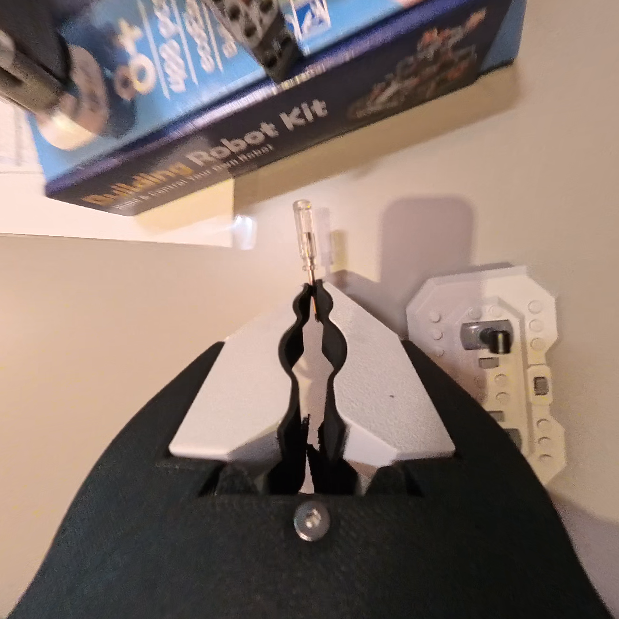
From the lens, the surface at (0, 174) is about twenty-three centimetres away.
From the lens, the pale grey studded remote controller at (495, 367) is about thirteen centimetres away.
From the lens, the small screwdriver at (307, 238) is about fifteen centimetres away.
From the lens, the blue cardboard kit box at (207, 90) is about thirteen centimetres away.
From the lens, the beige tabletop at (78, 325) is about twenty-three centimetres away.
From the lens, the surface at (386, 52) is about twelve centimetres away.
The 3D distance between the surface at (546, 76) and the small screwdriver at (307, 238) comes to fourteen centimetres.
